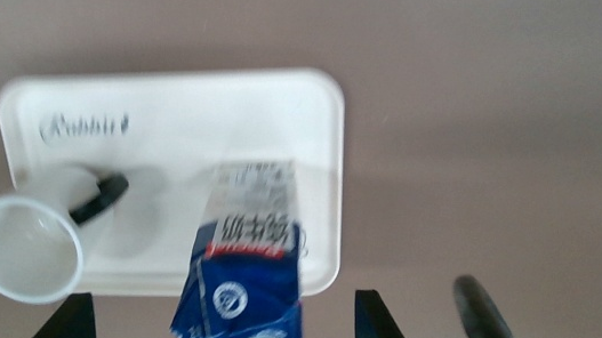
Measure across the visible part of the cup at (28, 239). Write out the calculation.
Actual size ~ 11.5 cm
Opposite edges: (1, 292), (66, 165)
Size in the image = sqrt((66 - 1)**2 + (292 - 165)**2) = 143 px
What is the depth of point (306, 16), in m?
0.363
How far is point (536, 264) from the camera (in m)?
0.419
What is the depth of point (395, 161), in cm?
39.7
